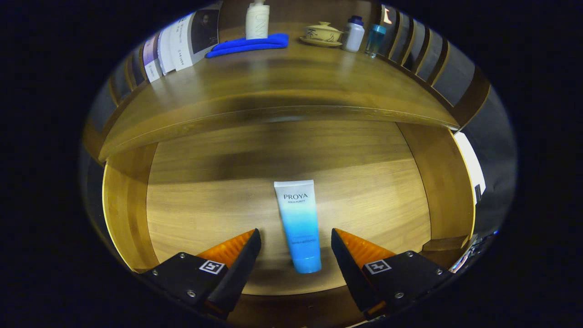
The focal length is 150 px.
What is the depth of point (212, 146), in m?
0.19
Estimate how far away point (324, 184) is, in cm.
18.7
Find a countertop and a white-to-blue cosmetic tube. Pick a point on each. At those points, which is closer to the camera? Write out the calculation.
Countertop: at (273, 86), depth ≈ 9.9 cm
White-to-blue cosmetic tube: at (298, 223), depth ≈ 14.7 cm
Depths: 9.9 < 14.7
Closer to the camera: countertop
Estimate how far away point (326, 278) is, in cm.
14.1
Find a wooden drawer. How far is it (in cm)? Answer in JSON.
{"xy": [191, 214], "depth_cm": 15.6}
